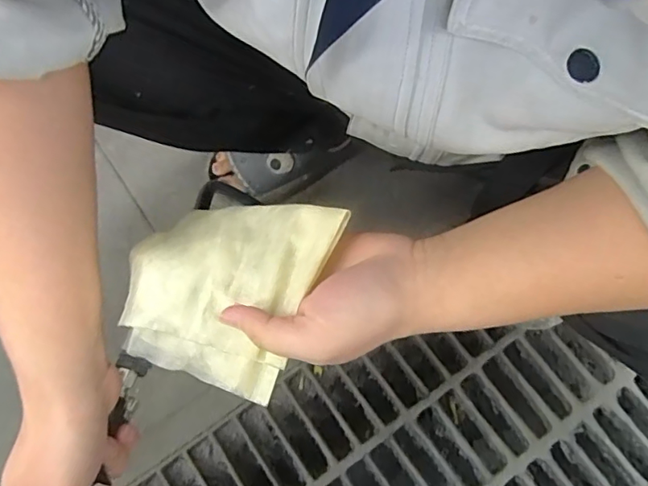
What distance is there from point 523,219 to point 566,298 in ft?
0.17

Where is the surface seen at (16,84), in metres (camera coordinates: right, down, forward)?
(-0.175, -0.090, 0.304)

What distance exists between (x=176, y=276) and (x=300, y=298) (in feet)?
0.30

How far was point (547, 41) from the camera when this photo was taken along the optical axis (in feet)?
0.73

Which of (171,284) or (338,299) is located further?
(171,284)

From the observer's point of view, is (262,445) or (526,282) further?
(262,445)

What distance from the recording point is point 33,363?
32.1 cm

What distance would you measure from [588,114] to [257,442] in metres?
0.60

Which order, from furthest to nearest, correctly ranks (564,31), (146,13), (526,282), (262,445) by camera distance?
1. (262,445)
2. (146,13)
3. (526,282)
4. (564,31)

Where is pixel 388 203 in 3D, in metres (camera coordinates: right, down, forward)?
(0.093, -0.057, 0.765)

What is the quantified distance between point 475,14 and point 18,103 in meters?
0.25

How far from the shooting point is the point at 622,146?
0.31 metres

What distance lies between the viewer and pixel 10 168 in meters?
0.31

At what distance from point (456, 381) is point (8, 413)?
594 millimetres

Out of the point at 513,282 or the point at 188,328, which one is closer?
the point at 513,282

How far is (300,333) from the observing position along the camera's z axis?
0.29 m

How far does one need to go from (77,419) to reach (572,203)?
1.074ft

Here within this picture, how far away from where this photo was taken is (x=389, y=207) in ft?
2.51

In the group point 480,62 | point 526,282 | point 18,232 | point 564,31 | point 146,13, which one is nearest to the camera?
point 564,31

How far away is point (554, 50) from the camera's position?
0.22m

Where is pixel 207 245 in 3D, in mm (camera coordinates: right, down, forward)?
(-81, 1, 368)

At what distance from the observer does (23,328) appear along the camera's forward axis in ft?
1.04

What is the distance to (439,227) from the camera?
75.1 cm
